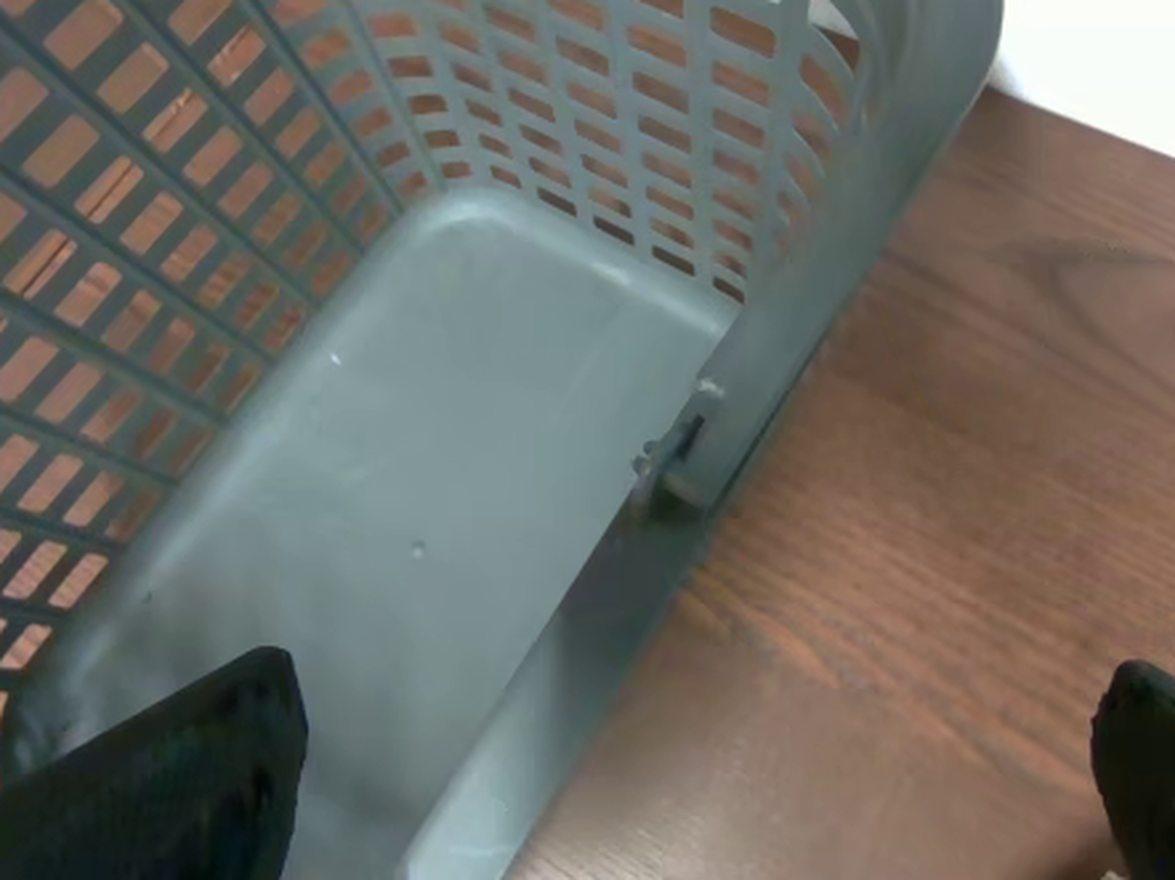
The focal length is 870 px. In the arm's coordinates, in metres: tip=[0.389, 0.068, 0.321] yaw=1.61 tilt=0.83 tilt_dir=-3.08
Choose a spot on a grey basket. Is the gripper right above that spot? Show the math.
Grey basket: at (458, 179)
Spot straight below the gripper: (726, 731)
Gap right in the picture ≈ -0.140 m
Gap up in the picture ≈ 0.271 m
Picture right, in the arm's axes = (cos(yaw), sin(yaw)) = (cos(1.61), sin(1.61)) = (-0.039, 0.999)
Picture up, in the arm's axes = (-sin(yaw), cos(yaw)) = (-0.999, -0.039)
Move = gap right · picture right + gap up · picture up = -0.140 · (-0.039, 0.999) + 0.271 · (-0.999, -0.039) = (-0.265, -0.150) m
Target = tip + move = (0.389, 0.068) + (-0.265, -0.150) = (0.124, -0.082) m
Length of the move = √((-0.265)² + (-0.150)²) = 0.305 m
Lined up (within 0.02 m)? 0.305 ≥ 0.02, so no
